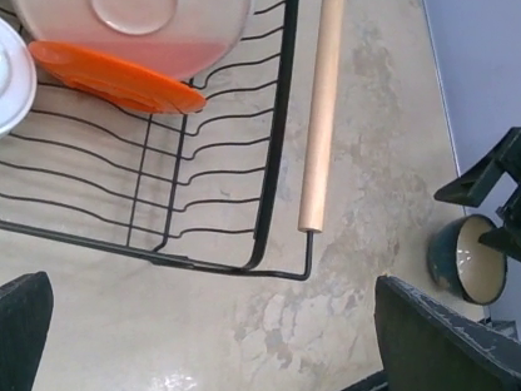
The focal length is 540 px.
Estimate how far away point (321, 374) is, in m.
0.631
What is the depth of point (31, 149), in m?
0.476
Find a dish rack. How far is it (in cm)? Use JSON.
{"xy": [114, 179], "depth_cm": 51.7}
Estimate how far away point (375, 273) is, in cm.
70.4
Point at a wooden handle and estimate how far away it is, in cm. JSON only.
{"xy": [328, 54], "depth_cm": 42.1}
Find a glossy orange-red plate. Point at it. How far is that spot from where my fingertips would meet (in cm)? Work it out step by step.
Where the fingertips would meet: pixel (210, 283), depth ≈ 14.8 cm
Glossy orange-red plate: pixel (92, 72), depth ≈ 40.5 cm
Ahead = object depth - fingertip depth = 40.5 - 14.8 = 25.7 cm
Right of the fingertips ≈ -10.2 cm
Down from the fingertips ≈ -11.6 cm
Straight-line distance = √(ahead² + right² + down²) = √(25.7² + (-10.2)² + (-11.6)²) = 30.0 cm
